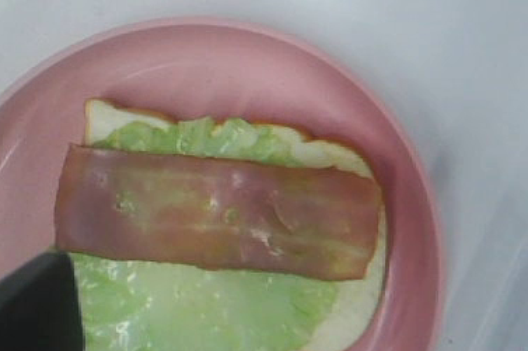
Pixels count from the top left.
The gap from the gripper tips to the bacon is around 17 centimeters.
